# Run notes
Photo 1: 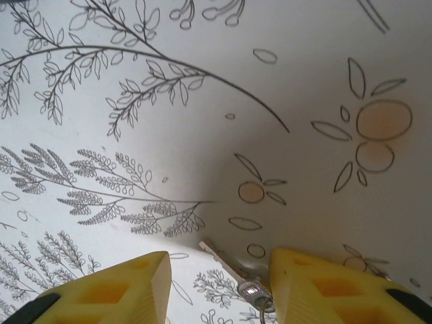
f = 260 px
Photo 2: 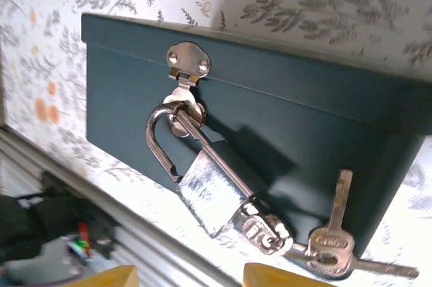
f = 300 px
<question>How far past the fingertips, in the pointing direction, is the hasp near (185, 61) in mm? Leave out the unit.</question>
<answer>61</answer>
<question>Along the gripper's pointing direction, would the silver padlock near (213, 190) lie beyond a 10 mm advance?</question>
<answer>Yes</answer>
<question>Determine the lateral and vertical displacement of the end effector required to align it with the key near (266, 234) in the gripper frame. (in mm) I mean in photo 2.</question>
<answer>right 29, up 1</answer>
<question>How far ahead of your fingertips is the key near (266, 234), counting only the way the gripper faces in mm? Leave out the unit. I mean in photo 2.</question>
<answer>20</answer>
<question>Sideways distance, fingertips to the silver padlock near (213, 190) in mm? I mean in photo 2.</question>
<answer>right 9</answer>
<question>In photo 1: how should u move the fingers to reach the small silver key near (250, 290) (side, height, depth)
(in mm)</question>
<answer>right 11, down 15, forward 0</answer>
